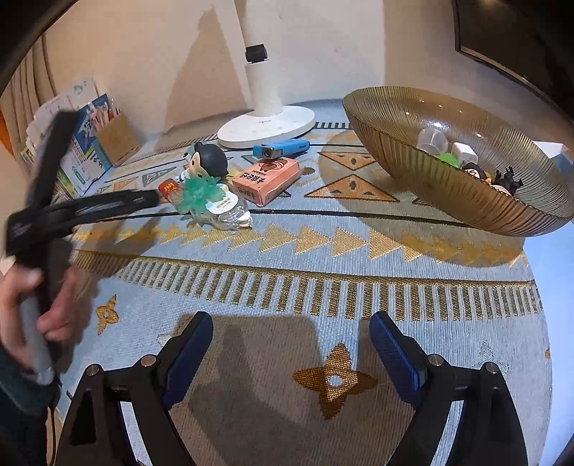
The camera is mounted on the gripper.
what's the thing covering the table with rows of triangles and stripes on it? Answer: it's a patterned tablecloth.
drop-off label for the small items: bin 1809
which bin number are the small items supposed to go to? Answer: bin 1809
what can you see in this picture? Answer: there's a big bowl with small items in it, a pile of little objects, a white stand with a round base, a patterned cloth, some books or papers at the back left, a hand holding a black device, and black gripper fingers.
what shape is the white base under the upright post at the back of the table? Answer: round, like a disc
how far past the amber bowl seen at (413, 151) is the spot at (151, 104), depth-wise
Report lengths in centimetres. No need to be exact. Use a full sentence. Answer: Seen from the camera, the spot at (151, 104) lies further off than the amber bowl seen at (413, 151) by about 26 cm.
